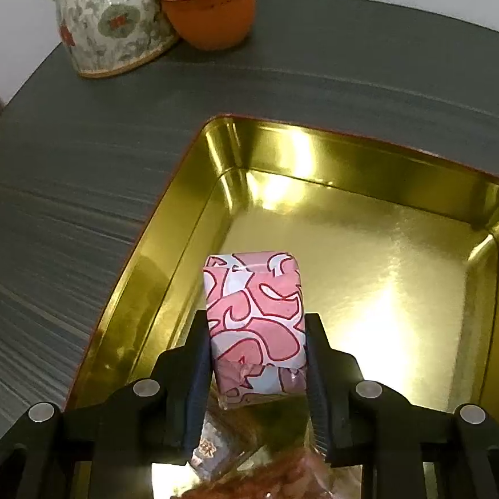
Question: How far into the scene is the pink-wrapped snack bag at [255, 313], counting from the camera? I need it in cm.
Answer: Roughly 11.2 cm.

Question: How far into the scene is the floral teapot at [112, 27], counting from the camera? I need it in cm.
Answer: Roughly 24.9 cm.

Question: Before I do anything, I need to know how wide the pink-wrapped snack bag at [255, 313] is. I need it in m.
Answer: Best guess: 0.031 m.

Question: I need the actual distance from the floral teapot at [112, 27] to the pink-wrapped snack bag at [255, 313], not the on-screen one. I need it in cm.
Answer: About 27.3 cm.

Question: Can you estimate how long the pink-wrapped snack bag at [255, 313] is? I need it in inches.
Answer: That's around 2.0 in.

